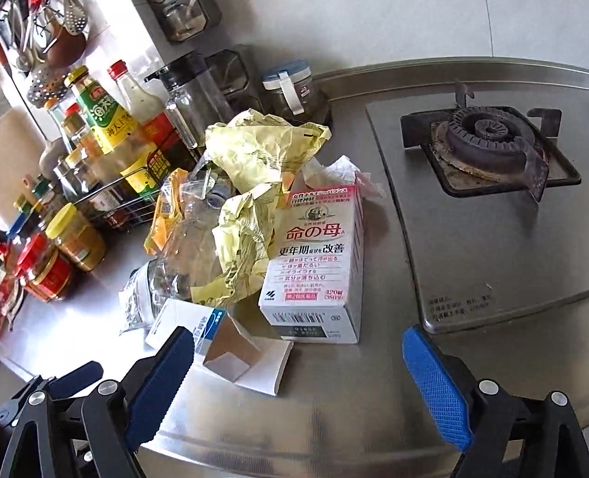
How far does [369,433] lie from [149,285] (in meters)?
0.239

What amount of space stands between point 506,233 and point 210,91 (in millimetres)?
376

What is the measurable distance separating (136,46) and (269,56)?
25.4 cm

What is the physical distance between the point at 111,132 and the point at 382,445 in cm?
43.4

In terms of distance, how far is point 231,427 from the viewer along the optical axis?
0.572 ft

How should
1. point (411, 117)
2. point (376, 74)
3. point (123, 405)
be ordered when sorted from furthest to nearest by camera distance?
point (376, 74)
point (411, 117)
point (123, 405)

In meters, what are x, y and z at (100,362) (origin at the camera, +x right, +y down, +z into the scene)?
(-0.232, 0.143, 0.257)

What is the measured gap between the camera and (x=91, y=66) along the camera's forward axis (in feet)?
1.145

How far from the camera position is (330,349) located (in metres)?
0.197

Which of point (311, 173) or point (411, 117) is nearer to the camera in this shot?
point (311, 173)

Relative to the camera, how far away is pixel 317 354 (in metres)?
0.198

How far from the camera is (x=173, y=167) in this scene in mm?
405

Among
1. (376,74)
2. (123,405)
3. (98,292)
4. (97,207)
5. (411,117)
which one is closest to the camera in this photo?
(123,405)

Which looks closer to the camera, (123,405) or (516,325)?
(123,405)

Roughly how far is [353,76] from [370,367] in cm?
50.4

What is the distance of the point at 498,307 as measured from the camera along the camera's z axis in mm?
160

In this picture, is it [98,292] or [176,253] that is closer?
[176,253]

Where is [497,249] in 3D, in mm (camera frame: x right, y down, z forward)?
(166, 6, 189)

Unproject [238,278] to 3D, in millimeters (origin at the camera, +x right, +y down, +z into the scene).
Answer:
(-42, 29, 209)

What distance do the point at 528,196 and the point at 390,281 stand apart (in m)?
0.174

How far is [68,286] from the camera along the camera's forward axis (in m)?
0.375

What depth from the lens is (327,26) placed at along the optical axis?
1.368 ft

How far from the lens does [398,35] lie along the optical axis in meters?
0.412
